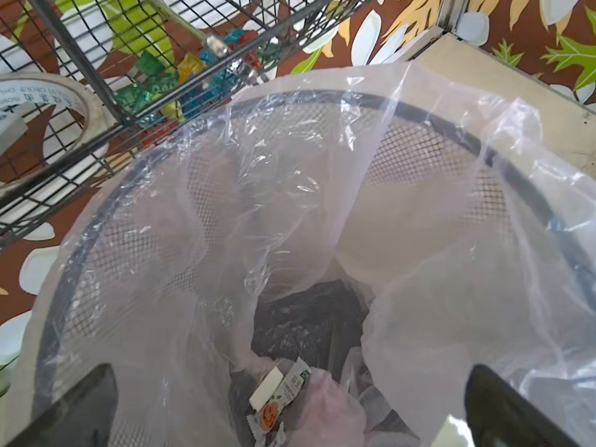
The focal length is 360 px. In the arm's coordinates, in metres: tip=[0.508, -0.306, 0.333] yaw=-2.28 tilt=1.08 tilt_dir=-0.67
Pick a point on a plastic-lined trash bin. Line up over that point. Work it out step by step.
Plastic-lined trash bin: pixel (362, 225)
Going straight down, the gripper lands at: (312, 432)
Error right in the picture ≈ 0.041 m
Error up in the picture ≈ 0.108 m
Picture right, in the arm's axes = (cos(yaw), sin(yaw)) = (cos(-2.28), sin(-2.28)) = (-0.651, -0.759)
Picture up, in the arm's axes = (-sin(yaw), cos(yaw)) = (0.759, -0.651)
Move = error right × picture right + error up × picture up = 0.041 × (-0.651, -0.759) + 0.108 × (0.759, -0.651) = (0.055, -0.101) m
Goal = tip + move = (0.508, -0.306) + (0.055, -0.101) = (0.563, -0.407) m
Length of the move = √(0.055² + (-0.101)²) = 0.115 m
Already lined up (within 0.02 m)? 0.115 ≥ 0.02, so no
